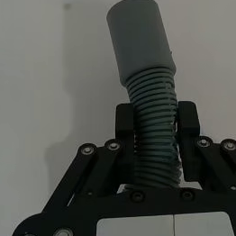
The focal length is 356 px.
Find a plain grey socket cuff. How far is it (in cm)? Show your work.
Position in the image: (141, 35)
Edge pixels: (113, 45), (165, 33)
Apparent size = √((165 − 113)² + (45 − 33)²) = 53 px
Actual size ≈ 2.6 cm
Depth = focal length × actual size / apparent size = 356 × 2.6 / 53 = 17.5 cm
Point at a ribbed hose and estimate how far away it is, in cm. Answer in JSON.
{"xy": [156, 121], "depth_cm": 16.1}
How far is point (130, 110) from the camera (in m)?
0.164
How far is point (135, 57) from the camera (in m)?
0.167
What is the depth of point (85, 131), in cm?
18.9
